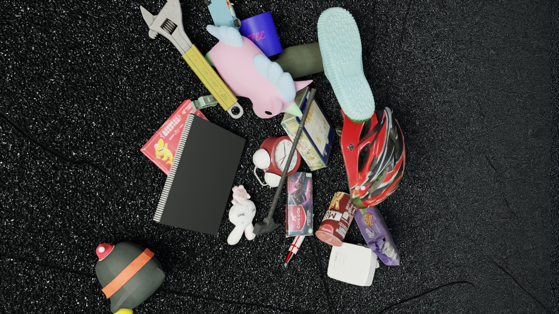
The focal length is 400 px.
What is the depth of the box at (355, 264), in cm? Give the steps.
Endpoints: (329, 257), (376, 267)
Actual span ≈ 12.4 cm
Apparent span = √((376 − 329)² + (267 − 257)²) = 48 px
Distance from the camera = focal length × actual span / apparent span = 400 × 12.4 / 48 = 103.3 cm
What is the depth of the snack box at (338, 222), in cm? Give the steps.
Endpoints: (349, 194), (326, 243)
Actual span ≈ 13.5 cm
Apparent span = √((349 − 326)² + (243 − 194)²) = 54 px
Distance from the camera = focal length × actual span / apparent span = 400 × 13.5 / 54 = 100.0 cm
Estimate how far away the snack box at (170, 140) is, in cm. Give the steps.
Endpoints: (200, 110), (152, 162)
Actual span ≈ 13.3 cm
Apparent span = √((200 − 152)² + (162 − 110)²) = 71 px
Distance from the camera = focal length × actual span / apparent span = 400 × 13.3 / 71 = 74.9 cm
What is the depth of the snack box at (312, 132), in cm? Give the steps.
Endpoints: (306, 87), (311, 170)
Actual span ≈ 19.5 cm
Apparent span = √((311 − 306)² + (170 − 87)²) = 83 px
Distance from the camera = focal length × actual span / apparent span = 400 × 19.5 / 83 = 94.0 cm
